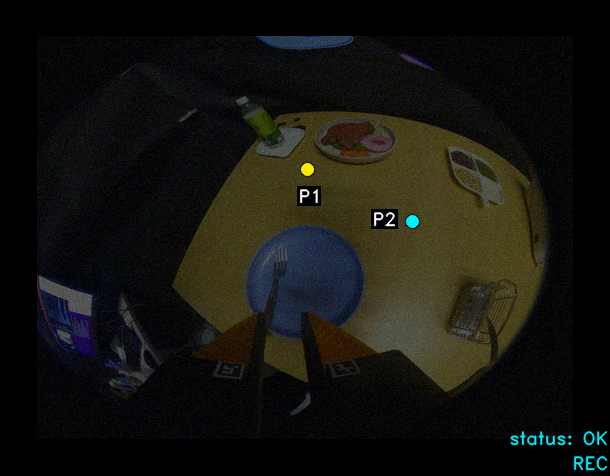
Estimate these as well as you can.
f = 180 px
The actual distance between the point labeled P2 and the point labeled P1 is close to 265 millimetres.
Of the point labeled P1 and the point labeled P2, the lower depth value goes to the point labeled P2.
